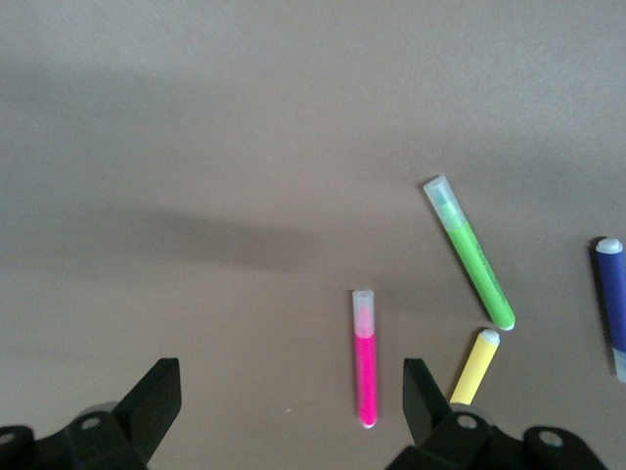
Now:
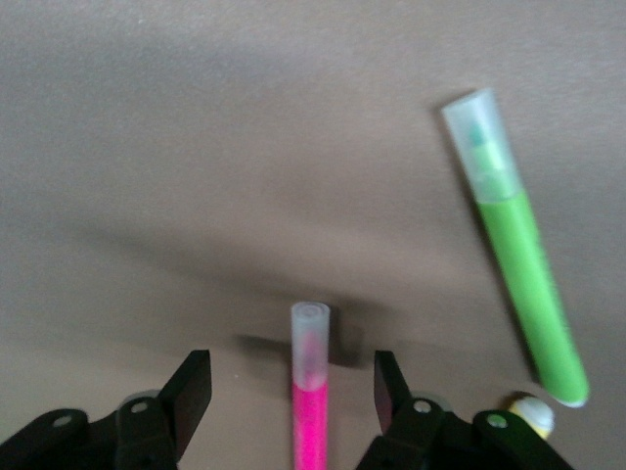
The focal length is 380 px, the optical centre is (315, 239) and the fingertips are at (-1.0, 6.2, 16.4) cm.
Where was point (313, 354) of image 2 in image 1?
[367, 317]
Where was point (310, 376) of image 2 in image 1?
[365, 330]
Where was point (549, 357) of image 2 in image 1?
[492, 305]
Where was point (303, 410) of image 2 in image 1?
[361, 349]
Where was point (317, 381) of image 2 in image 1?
[369, 332]
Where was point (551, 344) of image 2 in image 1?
[491, 297]
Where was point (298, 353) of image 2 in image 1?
[358, 317]
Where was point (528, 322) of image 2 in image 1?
[479, 287]
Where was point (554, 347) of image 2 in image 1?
[493, 299]
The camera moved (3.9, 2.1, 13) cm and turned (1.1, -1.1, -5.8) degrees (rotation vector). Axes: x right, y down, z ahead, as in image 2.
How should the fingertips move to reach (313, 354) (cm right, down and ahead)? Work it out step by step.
In image 1: (367, 317)
Lens distortion: small
With the camera's turn undone = (367, 317) rotated by (-1.1, 1.1, 5.8) degrees = (366, 330)
Shift in x = 366 − 313 = 53 px
Pixels from centre = 366 − 315 = 51 px
Depth = (focal length × move right − pixels from centre × move ahead) ÷ shift = (380 × 3.9 − 51 × 13) ÷ 53 = (1482 − 663) ÷ 53 = 819 ÷ 53 = 15.5 cm
Right of the camera = (x − centre x) × depth ÷ focal length = (313 − 315) × 15.5 ÷ 380 = -0.1 cm
Down from the camera = (y − centre y) × depth ÷ focal length = (354 − 239) × 15.5 ÷ 380 = 4.7 cm
Offset = (right, down, depth) − fingertips = (-0.1, 4.7, 15.5) − (-1.0, 6.2, 16.4) = (0.9, -1.5, -0.9) cm
Between the fingers? maybe
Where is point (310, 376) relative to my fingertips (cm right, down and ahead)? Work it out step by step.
In image 1: (365, 330)
Lens distortion: small
With the camera's turn undone = (365, 330) rotated by (-1.1, 1.1, 5.8) degrees = (363, 343)
Shift in x = 363 − 310 = 53 px
Pixels from centre = 363 − 315 = 48 px
Depth = (focal length × move right − pixels from centre × move ahead) ÷ shift = (380 × 3.9 − 48 × 13) ÷ 53 = (1482 − 624) ÷ 53 = 858 ÷ 53 = 16.2 cm
Right of the camera = (x − centre x) × depth ÷ focal length = (310 − 315) × 16.2 ÷ 380 = -0.2 cm
Down from the camera = (y − centre y) × depth ÷ focal length = (376 − 239) × 16.2 ÷ 380 = 5.8 cm
Offset = (right, down, depth) − fingertips = (-0.2, 5.8, 16.2) − (-1.0, 6.2, 16.4) = (0.8, -0.4, -0.2) cm
Between the fingers? yes
